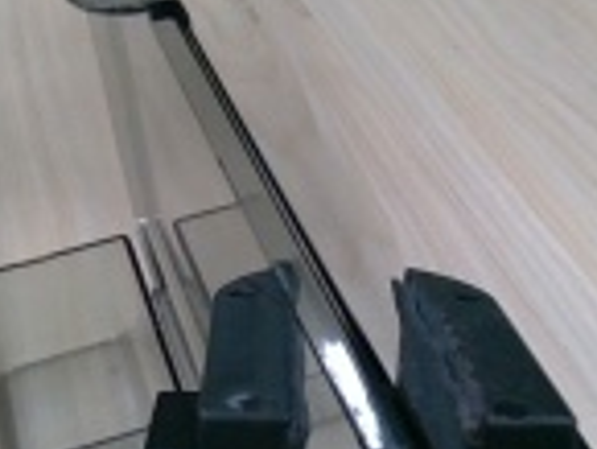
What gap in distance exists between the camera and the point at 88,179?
0.375m

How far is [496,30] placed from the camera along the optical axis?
453 mm

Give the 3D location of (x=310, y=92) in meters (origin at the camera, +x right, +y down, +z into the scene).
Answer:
(0.005, -0.060, 0.418)

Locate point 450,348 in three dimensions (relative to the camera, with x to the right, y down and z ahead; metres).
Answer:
(0.014, 0.012, 0.083)

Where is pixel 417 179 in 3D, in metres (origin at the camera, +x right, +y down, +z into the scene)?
(0.048, -0.018, 0.369)

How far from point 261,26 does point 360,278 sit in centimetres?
18.4

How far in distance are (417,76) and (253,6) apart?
10.5 centimetres

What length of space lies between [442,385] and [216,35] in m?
0.396

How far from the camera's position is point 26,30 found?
1.535 feet

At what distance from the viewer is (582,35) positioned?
17.58 inches

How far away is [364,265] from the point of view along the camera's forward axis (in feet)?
1.096

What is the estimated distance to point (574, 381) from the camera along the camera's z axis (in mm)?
293

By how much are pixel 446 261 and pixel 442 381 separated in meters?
0.257

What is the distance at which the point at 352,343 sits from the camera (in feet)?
0.296

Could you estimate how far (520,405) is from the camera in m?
0.074

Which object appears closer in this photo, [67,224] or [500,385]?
[500,385]

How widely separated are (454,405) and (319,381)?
1.7 centimetres

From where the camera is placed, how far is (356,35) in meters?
0.453

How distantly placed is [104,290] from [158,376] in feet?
0.113
